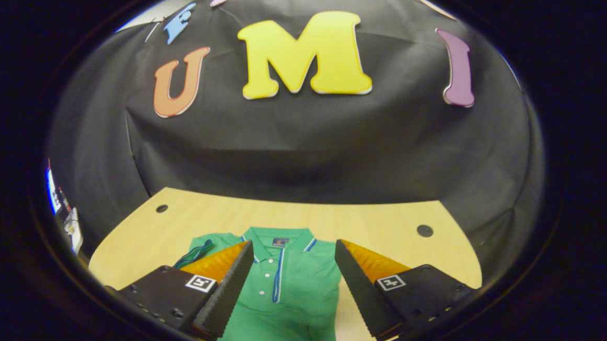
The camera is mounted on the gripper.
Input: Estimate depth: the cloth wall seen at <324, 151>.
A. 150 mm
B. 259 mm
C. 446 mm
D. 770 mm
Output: C
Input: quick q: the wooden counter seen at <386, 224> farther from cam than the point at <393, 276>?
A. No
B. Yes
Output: B
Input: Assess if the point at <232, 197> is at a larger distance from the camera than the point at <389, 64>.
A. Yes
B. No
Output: A
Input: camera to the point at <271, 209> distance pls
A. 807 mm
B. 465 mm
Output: B
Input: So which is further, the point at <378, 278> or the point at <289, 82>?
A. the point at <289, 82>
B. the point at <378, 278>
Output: A
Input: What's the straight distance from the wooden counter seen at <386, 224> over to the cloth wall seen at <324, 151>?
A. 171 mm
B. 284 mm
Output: B
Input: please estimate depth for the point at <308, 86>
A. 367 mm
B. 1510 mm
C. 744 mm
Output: A
